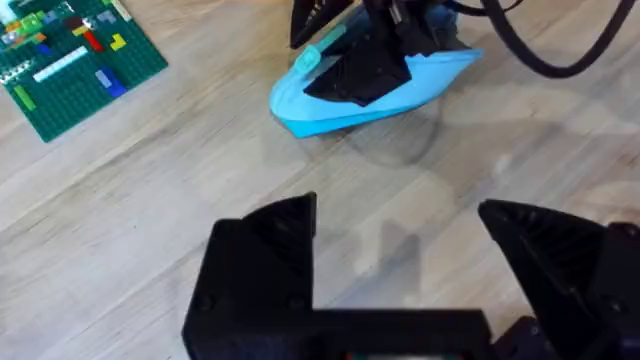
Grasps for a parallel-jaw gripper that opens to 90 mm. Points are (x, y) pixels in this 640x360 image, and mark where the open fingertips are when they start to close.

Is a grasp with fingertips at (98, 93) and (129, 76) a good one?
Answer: Yes

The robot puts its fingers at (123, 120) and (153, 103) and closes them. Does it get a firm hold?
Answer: No

